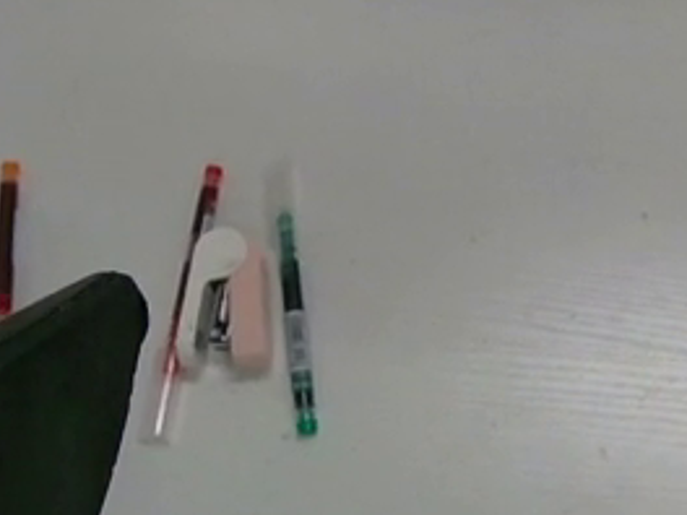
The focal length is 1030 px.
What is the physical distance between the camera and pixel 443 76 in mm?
551

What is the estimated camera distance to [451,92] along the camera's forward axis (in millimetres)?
546

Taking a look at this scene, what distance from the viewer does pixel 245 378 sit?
0.506 metres

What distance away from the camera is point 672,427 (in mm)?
461

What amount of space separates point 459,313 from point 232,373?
0.111m

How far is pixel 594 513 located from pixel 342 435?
11.9cm

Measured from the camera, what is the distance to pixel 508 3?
1.843 ft

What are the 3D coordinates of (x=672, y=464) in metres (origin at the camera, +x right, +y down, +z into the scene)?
(0.147, 0.092, 0.455)

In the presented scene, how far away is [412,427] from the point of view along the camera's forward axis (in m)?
0.482

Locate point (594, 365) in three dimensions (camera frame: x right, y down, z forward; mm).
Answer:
(118, 50, 478)

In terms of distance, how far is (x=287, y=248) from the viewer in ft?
1.712

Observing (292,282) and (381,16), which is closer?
(292,282)

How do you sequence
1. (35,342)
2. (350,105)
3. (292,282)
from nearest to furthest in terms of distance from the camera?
(35,342) < (292,282) < (350,105)

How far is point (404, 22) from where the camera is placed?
568mm

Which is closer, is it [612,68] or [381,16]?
[612,68]

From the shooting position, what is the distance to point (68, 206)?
0.557m

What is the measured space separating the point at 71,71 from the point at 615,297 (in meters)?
0.325

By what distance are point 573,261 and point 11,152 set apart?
1.007 ft

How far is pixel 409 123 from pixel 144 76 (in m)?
0.153

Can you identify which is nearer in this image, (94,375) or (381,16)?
(94,375)

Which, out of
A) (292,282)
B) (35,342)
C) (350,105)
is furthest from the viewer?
(350,105)

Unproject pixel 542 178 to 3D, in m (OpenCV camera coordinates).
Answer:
(0.102, -0.041, 0.518)

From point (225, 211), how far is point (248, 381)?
0.299 ft
